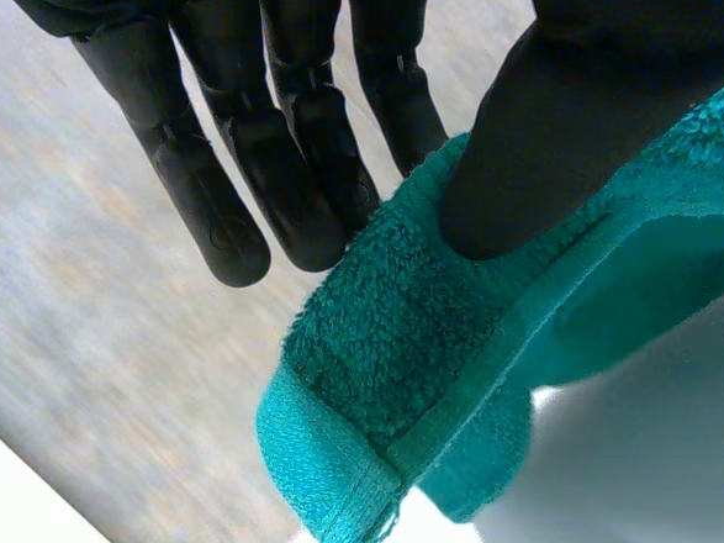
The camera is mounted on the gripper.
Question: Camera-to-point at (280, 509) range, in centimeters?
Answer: The depth of the point at (280, 509) is 58.6cm.

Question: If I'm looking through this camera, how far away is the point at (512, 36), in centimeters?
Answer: The z-distance from the camera to the point at (512, 36) is 62.2cm.

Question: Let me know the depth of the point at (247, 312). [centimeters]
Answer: Seen from the camera, the point at (247, 312) lies at a depth of 57.9cm.

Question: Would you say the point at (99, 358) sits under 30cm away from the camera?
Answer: No

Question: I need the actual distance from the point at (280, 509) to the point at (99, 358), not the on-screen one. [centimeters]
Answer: Between the point at (280, 509) and the point at (99, 358), the distance is 27.9cm.

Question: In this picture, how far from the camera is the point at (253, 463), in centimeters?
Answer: The point at (253, 463) lies at roughly 58.1cm from the camera.

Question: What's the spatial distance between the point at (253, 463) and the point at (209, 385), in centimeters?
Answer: The distance of the point at (253, 463) from the point at (209, 385) is about 10.8cm.

